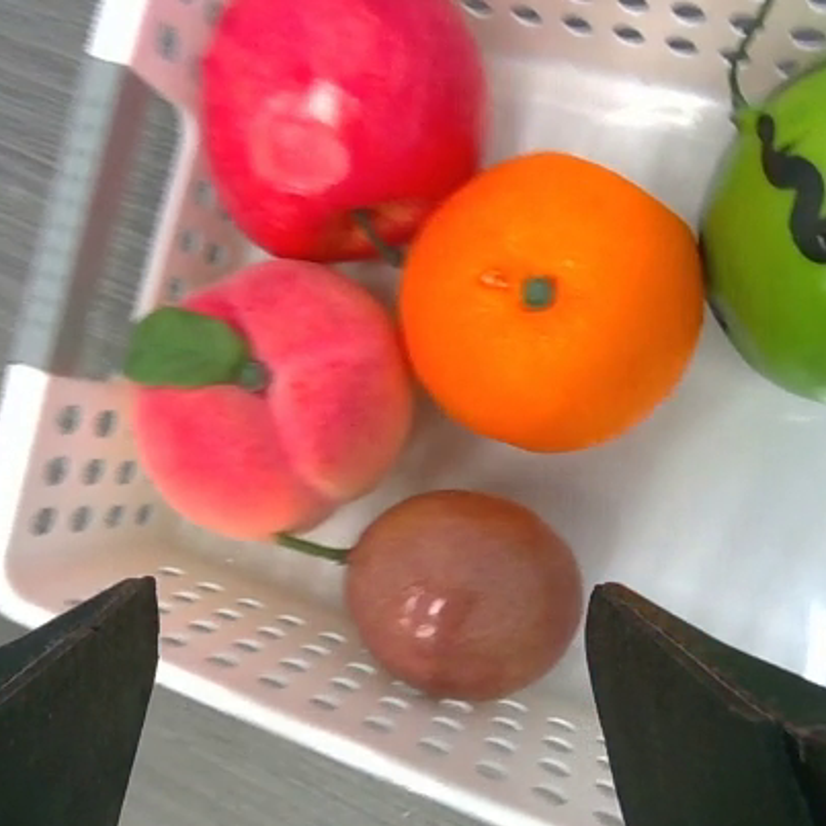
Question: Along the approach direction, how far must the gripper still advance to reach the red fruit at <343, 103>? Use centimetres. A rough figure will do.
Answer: 11 cm

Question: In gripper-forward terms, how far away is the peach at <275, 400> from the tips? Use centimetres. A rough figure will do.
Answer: 7 cm

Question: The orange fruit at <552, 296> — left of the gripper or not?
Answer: No

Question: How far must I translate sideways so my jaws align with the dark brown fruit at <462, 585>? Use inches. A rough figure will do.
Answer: Right by 1 in

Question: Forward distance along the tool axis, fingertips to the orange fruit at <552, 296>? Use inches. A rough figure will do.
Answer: 3 in

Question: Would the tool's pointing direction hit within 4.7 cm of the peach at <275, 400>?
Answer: Yes

